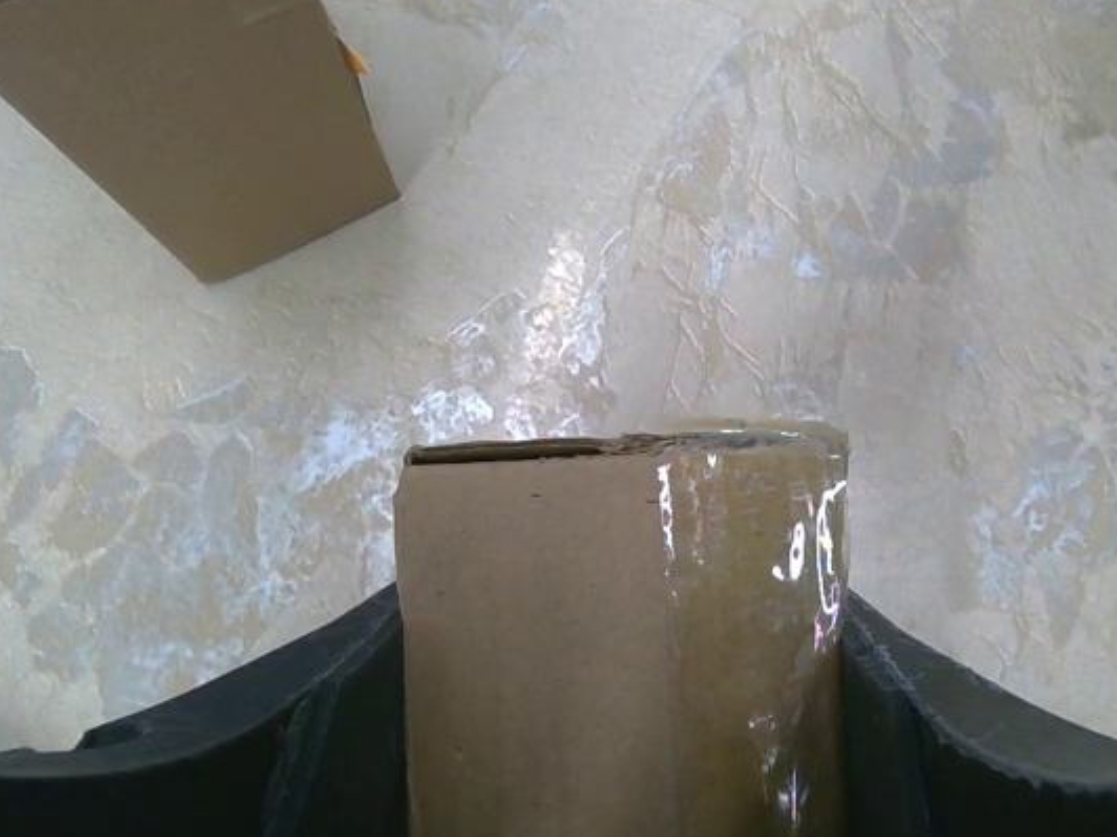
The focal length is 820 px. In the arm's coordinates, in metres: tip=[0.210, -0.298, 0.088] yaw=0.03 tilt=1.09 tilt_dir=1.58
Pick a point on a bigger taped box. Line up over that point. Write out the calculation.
Bigger taped box: at (181, 68)
Going straight down, the gripper lands at: (631, 588)
Error right in the image: about -0.092 m
Error up in the image: about 0.103 m
Image right, in the arm's axes = (cos(yaw), sin(yaw)) = (cos(0.03), sin(0.03)) = (1.000, 0.030)
Image up, in the arm's axes = (-sin(yaw), cos(yaw)) = (-0.030, 1.000)
Move = error right * image right + error up * image up = -0.092 * (1.000, 0.030) + 0.103 * (-0.030, 1.000) = (-0.095, 0.100) m
Goal = tip + move = (0.210, -0.298) + (-0.095, 0.100) = (0.115, -0.198) m
Distance to move = sqrt((-0.095)^2 + 0.100^2) = 0.138 m
Lined up before moving (within 0.02 m)? 0.138 >= 0.02, so no
